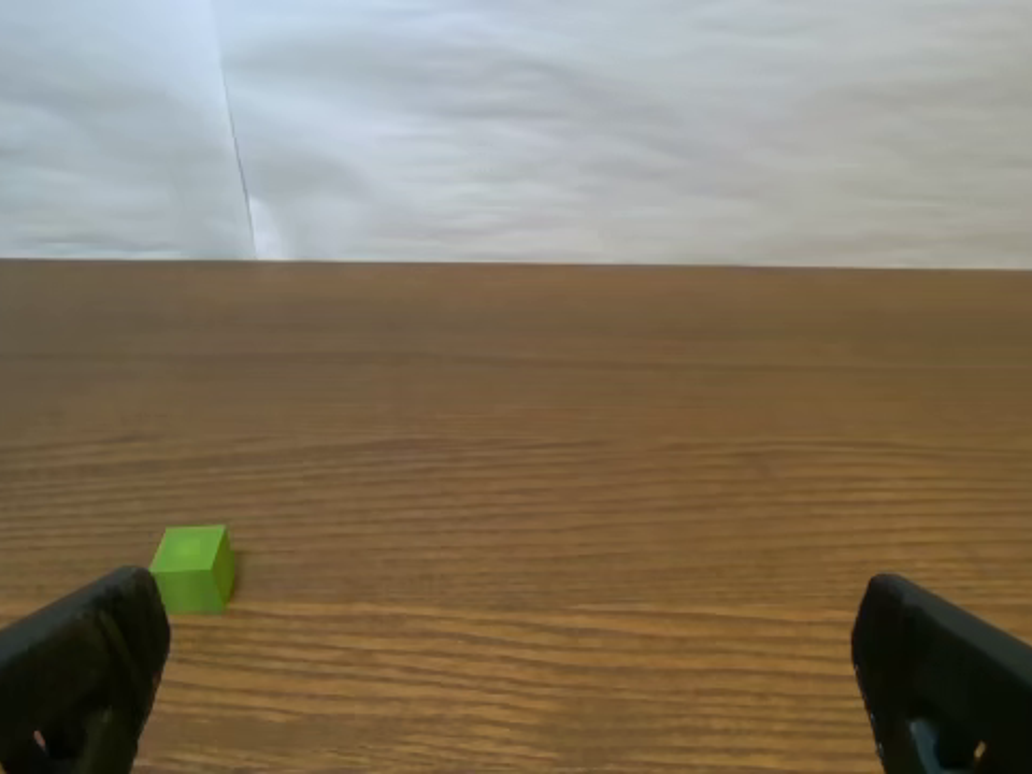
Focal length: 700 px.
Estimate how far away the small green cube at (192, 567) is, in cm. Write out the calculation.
True size ≈ 3.6 cm
Endpoints: (192, 527), (192, 611)
Size in the image = 611 − 527 = 84 px
Distance from the camera = focal length × true size ÷ size in the image = 700 × 3.6 ÷ 84 = 30.0 cm
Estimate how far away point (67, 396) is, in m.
0.448
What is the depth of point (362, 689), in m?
0.275
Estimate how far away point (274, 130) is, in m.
0.572
